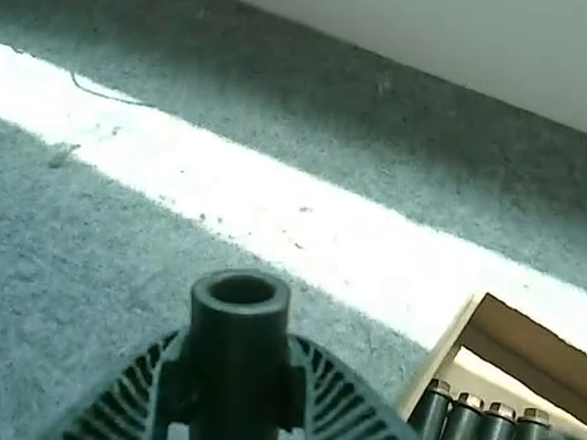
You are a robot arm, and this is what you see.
- the cardboard box at 489,318 further from lens than the point at 486,19
Answer yes or no.
- No.
- Tell me if the upright black sleeve at 240,373 is beyond 20 centimetres from the camera. Answer yes or no.
- No.
- What is the distance between the camera and the point at 126,49?
- 50.6 centimetres, roughly.
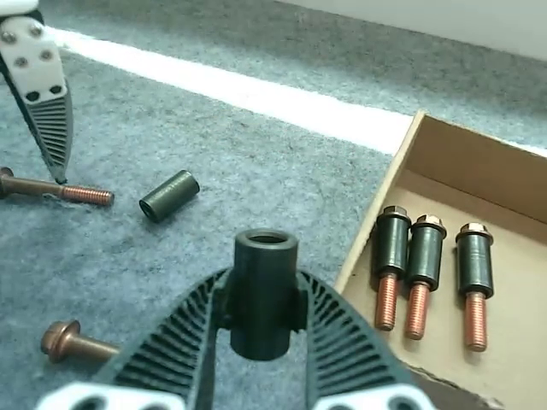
- the black sleeve at 266,295 further from lens than the point at 464,32
Answer yes or no.
- No.
- Tell me if the point at 139,14 is beyond 60 centimetres from the camera. Answer yes or no.
- No.
- What is the distance between the camera and the point at 102,259?
- 21.8 centimetres, roughly.
